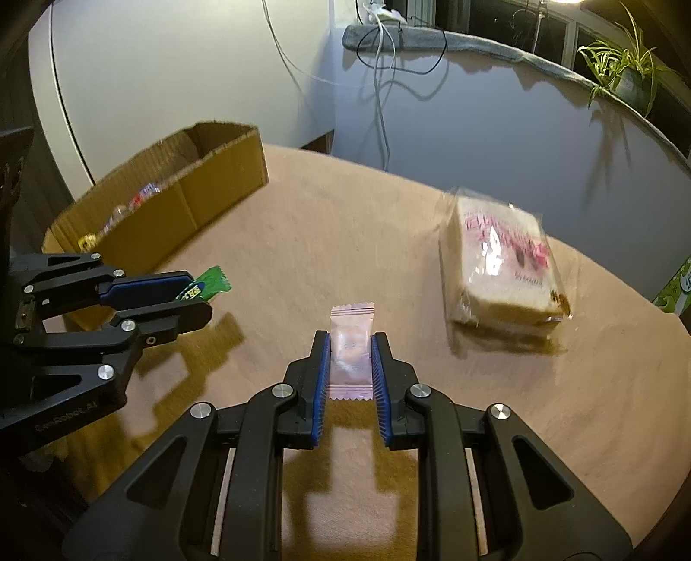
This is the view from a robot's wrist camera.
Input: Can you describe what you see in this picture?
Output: Your dark gripper holds a small pale pink packet over a tan-covered table, with another robot arm holding a green packet on the left, a box of small wrapped items behind it, and a clear-wrapped, bread-like item on the right.
Input: From the viewpoint of this shot, is the tan-covered bench at column 389, row 215 under 100 millimeters away? (Y/N)
Output: N.
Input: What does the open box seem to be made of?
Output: It seems to be made of brown cardboard.
Input: Who's closer to the camera, the wrapped sandwich at column 501, row 259 or the pale pink wrapped candy at column 350, row 345?
Output: The pale pink wrapped candy.
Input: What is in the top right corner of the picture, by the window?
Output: A potted plant with long, thin leaves
